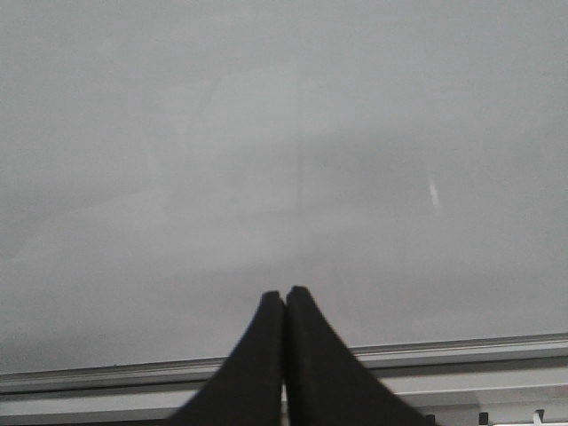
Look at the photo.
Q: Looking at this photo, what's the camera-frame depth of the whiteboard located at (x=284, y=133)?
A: 9.3in.
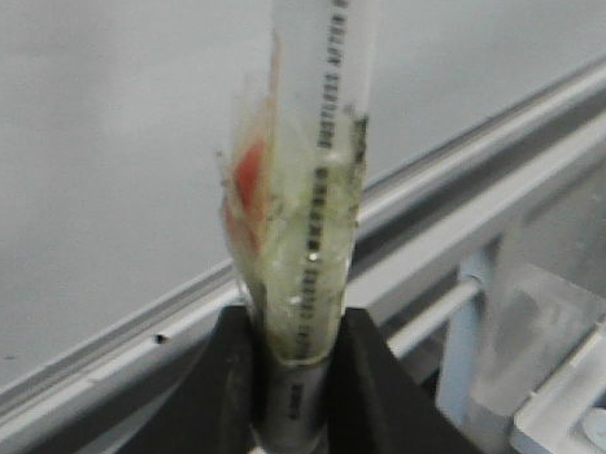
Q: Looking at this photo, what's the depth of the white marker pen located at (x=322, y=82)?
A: 3.0in.
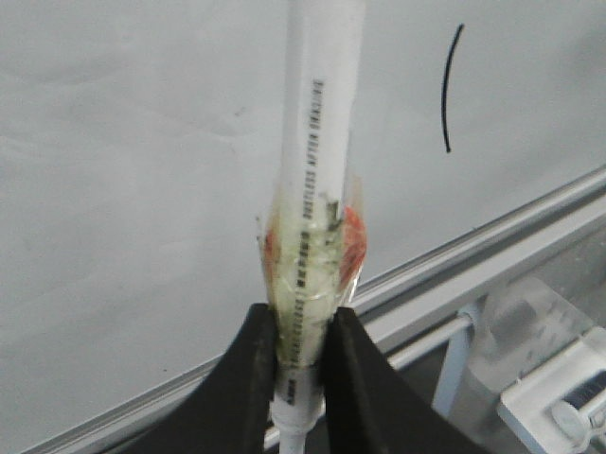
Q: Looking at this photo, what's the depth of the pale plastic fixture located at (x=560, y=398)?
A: 21.8in.
